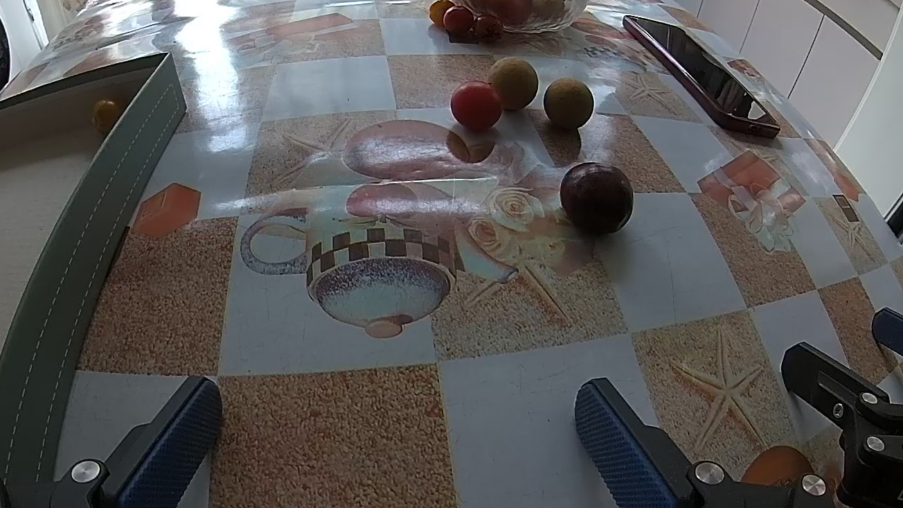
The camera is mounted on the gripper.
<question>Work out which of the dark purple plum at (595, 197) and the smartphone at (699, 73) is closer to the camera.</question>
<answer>the dark purple plum</answer>
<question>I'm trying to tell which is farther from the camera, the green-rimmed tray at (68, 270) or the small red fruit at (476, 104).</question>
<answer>the small red fruit</answer>
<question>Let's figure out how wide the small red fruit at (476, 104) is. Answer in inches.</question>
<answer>0.9in</answer>
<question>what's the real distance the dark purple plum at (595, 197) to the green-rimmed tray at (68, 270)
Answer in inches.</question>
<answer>7.0in</answer>
